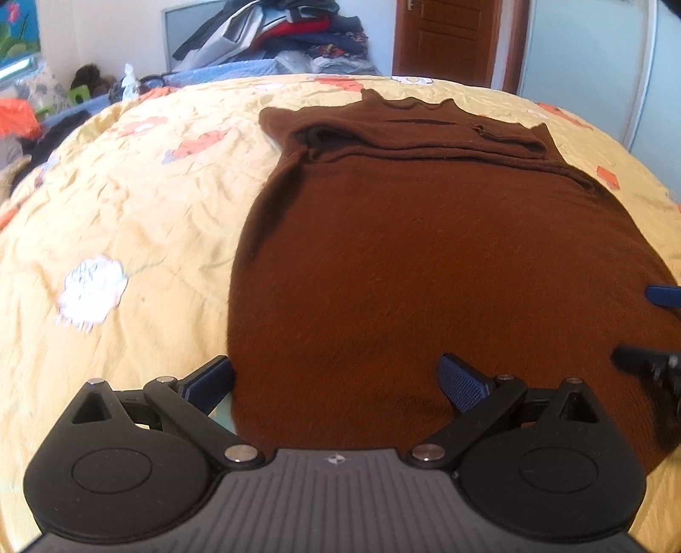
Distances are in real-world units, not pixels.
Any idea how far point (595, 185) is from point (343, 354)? 0.388 m
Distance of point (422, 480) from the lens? 0.053 m
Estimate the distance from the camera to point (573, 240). 0.211 m
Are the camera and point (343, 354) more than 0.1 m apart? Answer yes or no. yes
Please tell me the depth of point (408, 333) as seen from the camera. 0.157 m
